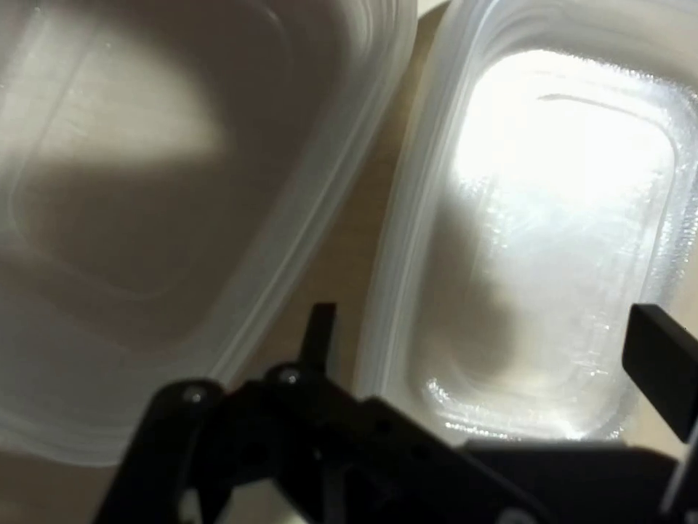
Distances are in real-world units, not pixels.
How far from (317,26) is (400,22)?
33mm

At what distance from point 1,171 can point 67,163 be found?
0.026 metres

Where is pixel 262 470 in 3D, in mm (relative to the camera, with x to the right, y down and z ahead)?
(-19, 45, 117)

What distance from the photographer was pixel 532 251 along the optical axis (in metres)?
0.241

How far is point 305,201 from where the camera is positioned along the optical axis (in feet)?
0.755

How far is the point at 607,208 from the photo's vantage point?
23.8 cm

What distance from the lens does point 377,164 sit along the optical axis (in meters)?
0.233

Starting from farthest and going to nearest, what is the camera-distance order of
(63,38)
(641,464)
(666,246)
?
(666,246) → (63,38) → (641,464)

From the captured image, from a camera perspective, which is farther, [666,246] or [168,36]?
[666,246]

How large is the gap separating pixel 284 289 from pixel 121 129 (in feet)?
0.307

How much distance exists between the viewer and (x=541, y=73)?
227 mm

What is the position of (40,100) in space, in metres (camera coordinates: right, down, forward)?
(-0.123, -0.064, 0.221)

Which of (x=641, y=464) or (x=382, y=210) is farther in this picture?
(x=382, y=210)

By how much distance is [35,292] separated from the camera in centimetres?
23.4

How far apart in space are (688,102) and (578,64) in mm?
54

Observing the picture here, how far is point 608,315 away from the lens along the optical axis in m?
0.247

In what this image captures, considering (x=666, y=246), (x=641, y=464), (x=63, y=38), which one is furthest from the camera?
(x=666, y=246)

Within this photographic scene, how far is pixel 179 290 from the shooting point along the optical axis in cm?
23.5

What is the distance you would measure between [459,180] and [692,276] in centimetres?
12.2

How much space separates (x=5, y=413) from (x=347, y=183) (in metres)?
0.177

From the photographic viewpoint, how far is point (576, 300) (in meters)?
0.246

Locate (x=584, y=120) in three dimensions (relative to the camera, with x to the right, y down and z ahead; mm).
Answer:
(105, -63, 231)
